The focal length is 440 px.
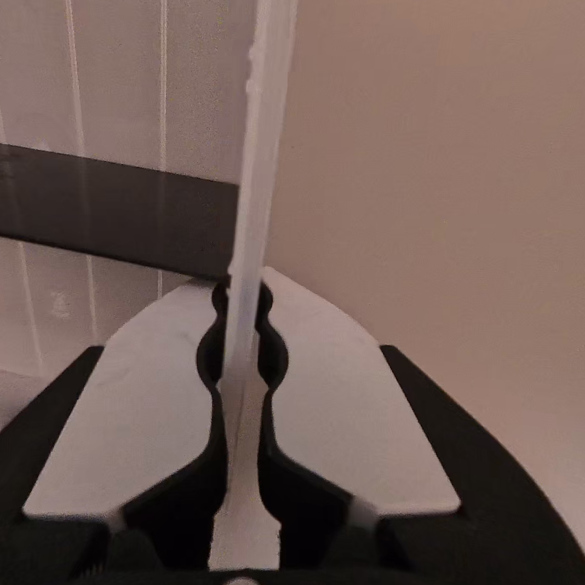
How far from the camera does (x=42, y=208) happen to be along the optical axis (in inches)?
4.92

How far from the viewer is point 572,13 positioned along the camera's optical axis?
0.141 meters

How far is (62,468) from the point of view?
0.066 m

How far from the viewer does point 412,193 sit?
17.0 cm

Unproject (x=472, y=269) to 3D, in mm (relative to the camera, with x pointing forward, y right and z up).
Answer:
(183, 69, 9)

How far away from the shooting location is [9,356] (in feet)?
0.741

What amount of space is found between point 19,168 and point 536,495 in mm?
174

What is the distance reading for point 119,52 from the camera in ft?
0.503

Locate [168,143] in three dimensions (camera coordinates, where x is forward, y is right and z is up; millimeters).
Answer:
(168, -50, 58)

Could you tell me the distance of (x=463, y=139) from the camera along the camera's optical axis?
160 mm

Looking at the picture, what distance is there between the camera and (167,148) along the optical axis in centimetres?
16.9

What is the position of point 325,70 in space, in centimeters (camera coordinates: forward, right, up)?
(15.3, 0.9, 7.5)

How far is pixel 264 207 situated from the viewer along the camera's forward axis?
10.4cm
